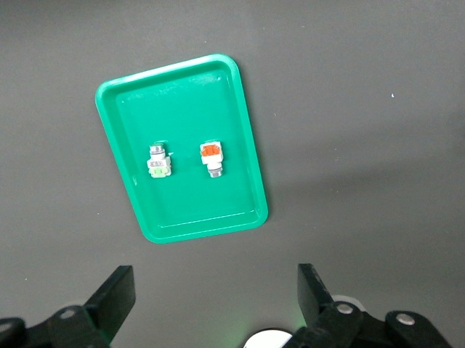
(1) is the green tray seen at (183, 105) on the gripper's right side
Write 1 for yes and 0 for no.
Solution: 0
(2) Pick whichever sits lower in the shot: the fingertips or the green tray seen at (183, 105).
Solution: the fingertips
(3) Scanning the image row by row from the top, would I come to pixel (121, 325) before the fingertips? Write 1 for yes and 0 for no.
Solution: 0
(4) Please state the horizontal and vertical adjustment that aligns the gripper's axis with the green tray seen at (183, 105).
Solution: left: 85 millimetres, then up: 163 millimetres
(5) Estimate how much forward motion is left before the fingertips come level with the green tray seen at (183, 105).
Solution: 372 millimetres
